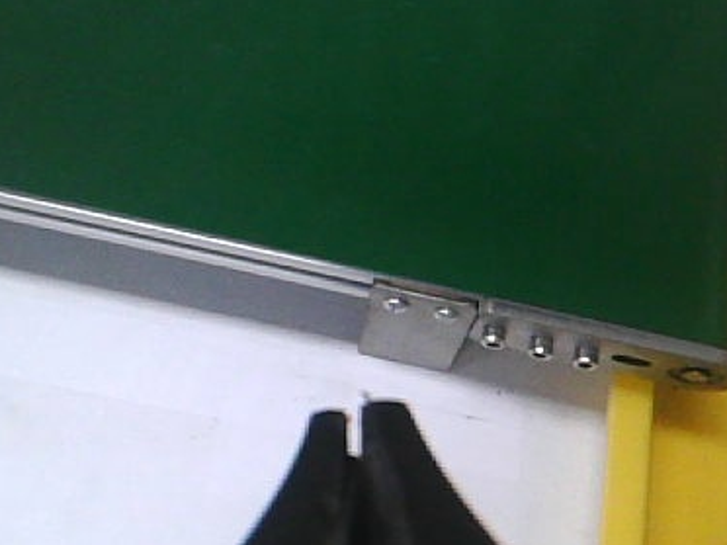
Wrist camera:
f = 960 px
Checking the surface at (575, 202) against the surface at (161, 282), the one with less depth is the surface at (575, 202).
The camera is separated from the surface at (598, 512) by 13.4in.
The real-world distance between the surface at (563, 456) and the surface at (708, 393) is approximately 2.3in.
